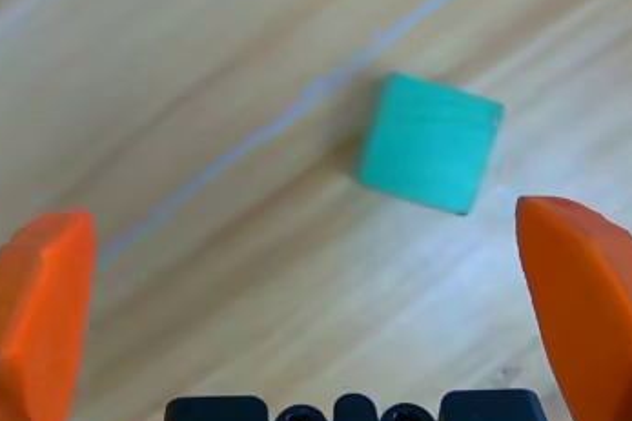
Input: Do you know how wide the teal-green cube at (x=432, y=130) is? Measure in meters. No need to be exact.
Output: 0.04 meters
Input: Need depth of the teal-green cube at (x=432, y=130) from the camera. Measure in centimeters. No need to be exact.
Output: 24 centimeters
